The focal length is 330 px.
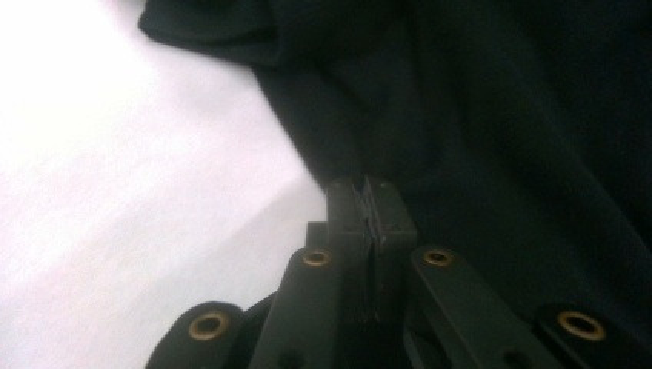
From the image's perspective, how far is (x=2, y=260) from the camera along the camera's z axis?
0.103m

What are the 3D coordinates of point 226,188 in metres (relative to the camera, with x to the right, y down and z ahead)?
(-0.031, 0.001, 0.102)

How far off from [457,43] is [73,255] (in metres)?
0.170

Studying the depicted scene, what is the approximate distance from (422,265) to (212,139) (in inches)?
3.16

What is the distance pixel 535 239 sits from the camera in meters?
0.121

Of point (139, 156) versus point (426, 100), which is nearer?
point (139, 156)

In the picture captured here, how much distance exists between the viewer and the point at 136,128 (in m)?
0.127

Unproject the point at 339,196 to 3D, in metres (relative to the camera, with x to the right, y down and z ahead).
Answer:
(0.004, 0.003, 0.095)

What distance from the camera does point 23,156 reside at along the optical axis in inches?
4.64

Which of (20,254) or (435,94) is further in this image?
(435,94)

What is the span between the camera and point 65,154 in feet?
0.394

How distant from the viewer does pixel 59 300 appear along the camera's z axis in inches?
3.95

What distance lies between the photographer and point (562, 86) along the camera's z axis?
165 millimetres

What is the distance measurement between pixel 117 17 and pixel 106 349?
131 millimetres

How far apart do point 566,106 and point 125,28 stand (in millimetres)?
205

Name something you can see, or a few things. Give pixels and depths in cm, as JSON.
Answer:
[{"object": "black cloth", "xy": [500, 116], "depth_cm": 13.8}]

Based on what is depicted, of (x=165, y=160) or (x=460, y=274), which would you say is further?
(x=165, y=160)

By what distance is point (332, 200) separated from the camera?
9.3cm
